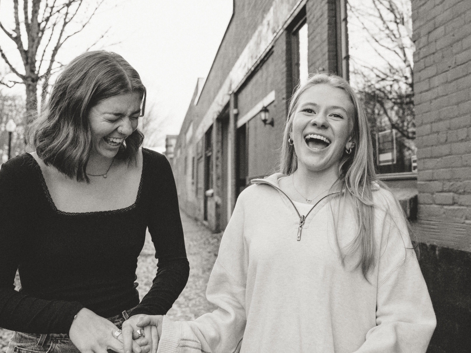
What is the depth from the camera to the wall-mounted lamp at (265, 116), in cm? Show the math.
Edge pixels: (262, 107), (273, 126)
Actual span parallel to the image plane ≈ 38.0 cm
Span in pixels = sqrt((273 - 262)^2 + (126 - 107)^2) = 22 px
Focal length ≈ 460 px
Depth = focal length * actual span / span in pixels = 460 * 38.0 / 22 = 794.5 cm
